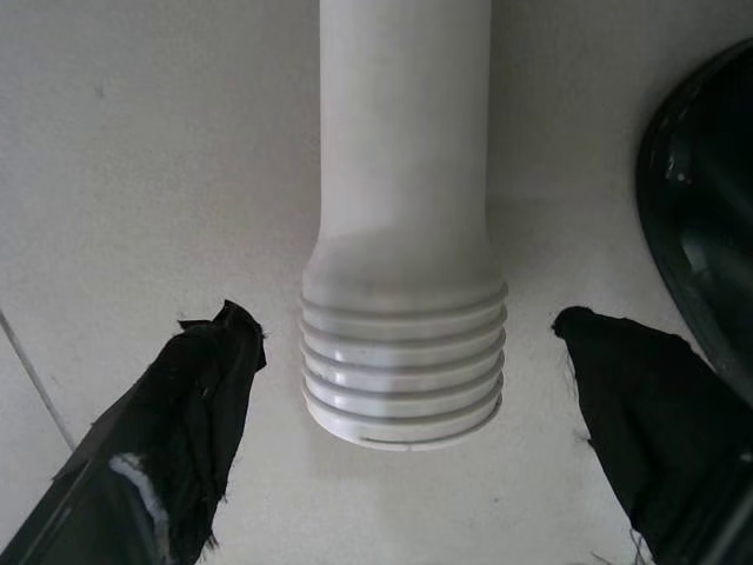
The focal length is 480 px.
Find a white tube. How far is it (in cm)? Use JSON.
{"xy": [404, 288], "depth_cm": 9.0}
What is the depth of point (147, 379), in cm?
6.8
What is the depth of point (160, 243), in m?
0.137
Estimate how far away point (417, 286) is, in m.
0.090
